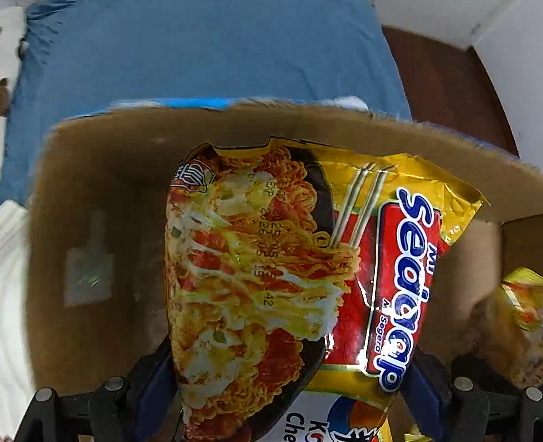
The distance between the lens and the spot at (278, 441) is 7.4cm.
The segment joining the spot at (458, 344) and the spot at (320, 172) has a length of 19.0cm.
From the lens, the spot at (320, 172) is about 8.8cm away.
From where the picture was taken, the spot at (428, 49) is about 123.1cm away.
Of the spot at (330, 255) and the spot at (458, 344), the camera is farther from the spot at (458, 344).
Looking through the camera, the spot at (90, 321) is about 12.3cm away.
